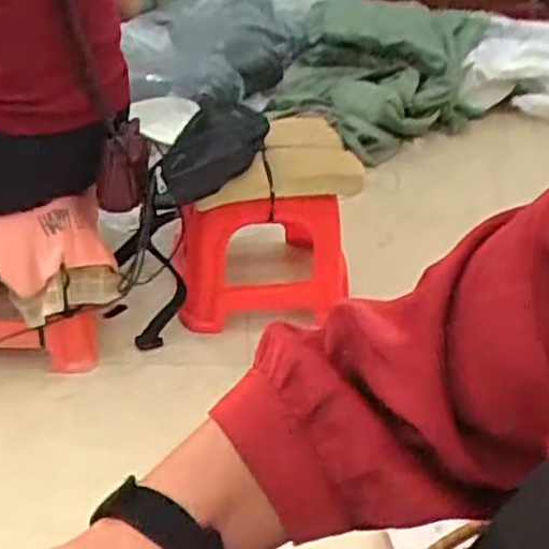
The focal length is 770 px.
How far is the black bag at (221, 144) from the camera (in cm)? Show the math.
Edges: (242, 104), (177, 205)
Actual size: about 19.0 cm
Size in pixels = sqrt((242 - 177)^2 + (205 - 104)^2) = 120 px
Distance = focal length * actual size / size in pixels = 770 * 19.0 / 120 = 121.9 cm
